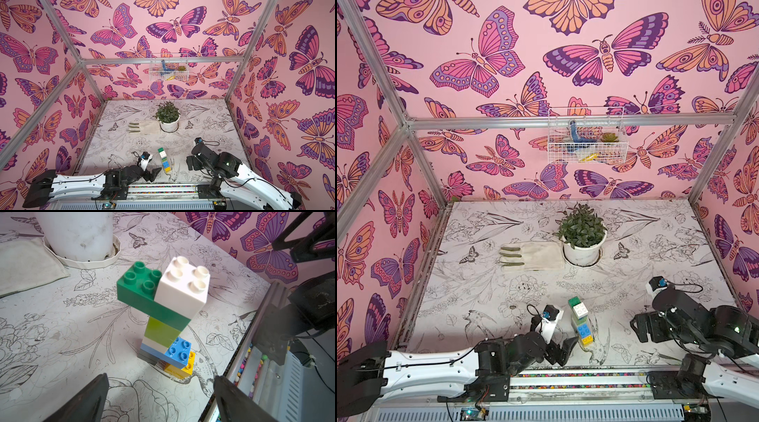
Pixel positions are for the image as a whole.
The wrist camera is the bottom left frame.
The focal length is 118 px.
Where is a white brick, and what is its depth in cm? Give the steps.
Location: (181, 290)
Edges: (162, 275), (206, 297)
Span in the image = sqrt((206 - 162)^2 + (297 - 275)^2) = 49 px
Real span: about 3.2 cm
Distance from the camera = focal length * real span / span in the image = 118 * 3.2 / 49 = 7.7 cm
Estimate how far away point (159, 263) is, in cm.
35.5
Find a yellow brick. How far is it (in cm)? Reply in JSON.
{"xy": [181, 371], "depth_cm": 16.9}
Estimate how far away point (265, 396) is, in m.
0.212
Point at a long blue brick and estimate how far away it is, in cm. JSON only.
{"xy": [177, 352], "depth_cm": 15.5}
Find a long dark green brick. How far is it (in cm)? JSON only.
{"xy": [138, 288], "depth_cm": 8.9}
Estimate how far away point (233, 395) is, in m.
0.077
